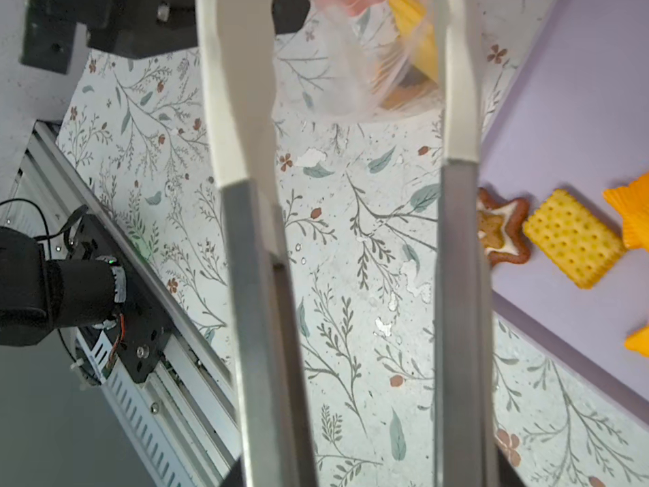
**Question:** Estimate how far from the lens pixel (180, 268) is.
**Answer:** 18in from the camera.

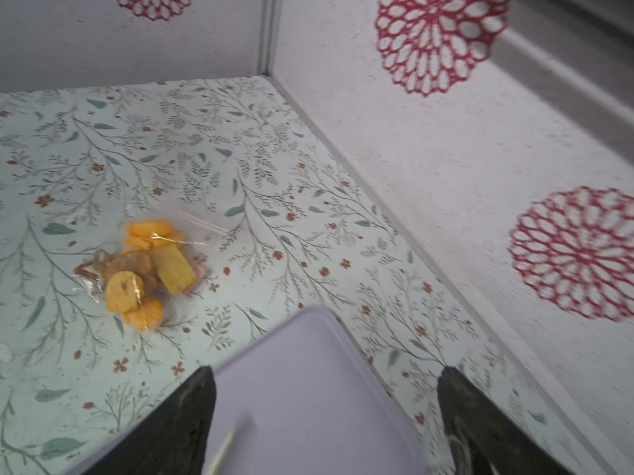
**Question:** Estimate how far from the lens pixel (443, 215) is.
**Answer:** 18in from the camera.

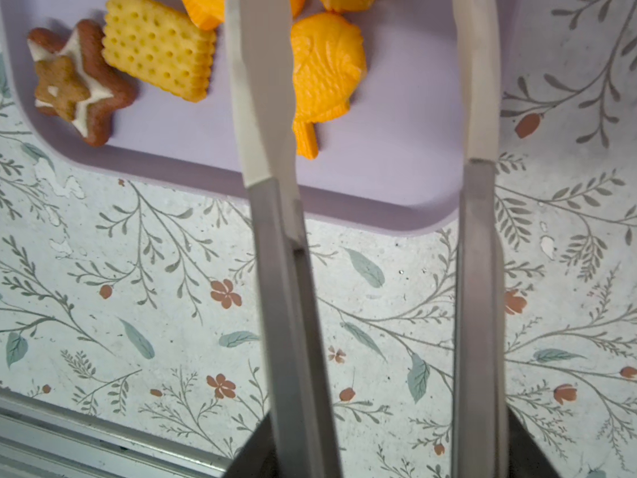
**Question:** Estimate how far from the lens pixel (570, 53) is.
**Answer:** 5in from the camera.

